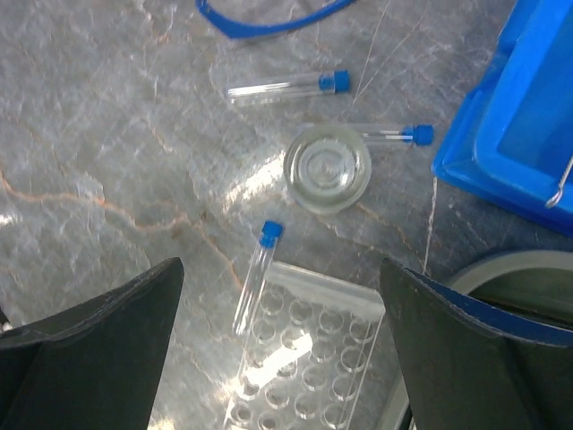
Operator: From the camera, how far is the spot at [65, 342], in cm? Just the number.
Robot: 6.9
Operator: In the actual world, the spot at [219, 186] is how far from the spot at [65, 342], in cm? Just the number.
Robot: 18.7
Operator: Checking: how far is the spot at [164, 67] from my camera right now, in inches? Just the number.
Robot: 9.9
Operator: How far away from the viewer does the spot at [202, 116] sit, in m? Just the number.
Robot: 0.250
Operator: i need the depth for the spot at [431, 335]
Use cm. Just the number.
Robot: 9.7
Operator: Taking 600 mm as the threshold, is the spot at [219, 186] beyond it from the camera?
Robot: No.
